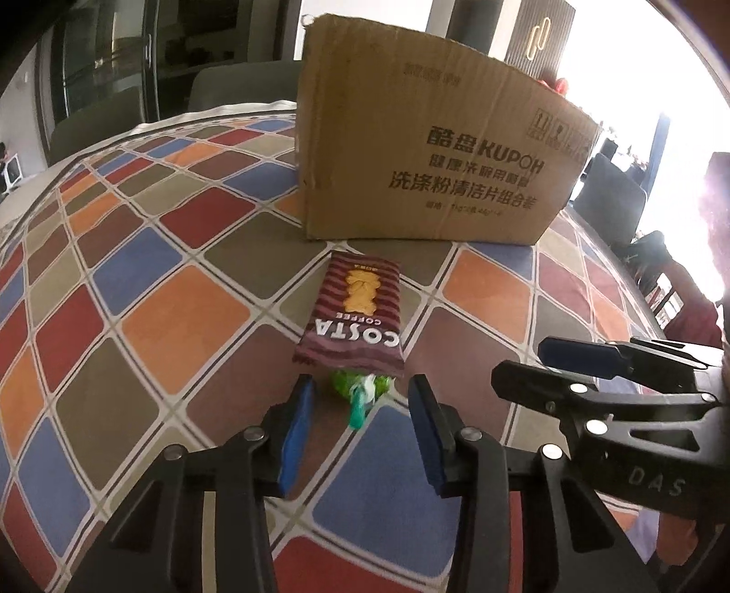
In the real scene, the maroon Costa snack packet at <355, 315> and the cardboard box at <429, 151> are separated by 107 mm, point to point.
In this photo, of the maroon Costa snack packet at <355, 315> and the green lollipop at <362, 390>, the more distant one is the maroon Costa snack packet.
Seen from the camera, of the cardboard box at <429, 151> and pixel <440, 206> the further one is pixel <440, 206>.
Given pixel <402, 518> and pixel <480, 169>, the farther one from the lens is pixel <480, 169>.
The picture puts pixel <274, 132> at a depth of 335 mm.
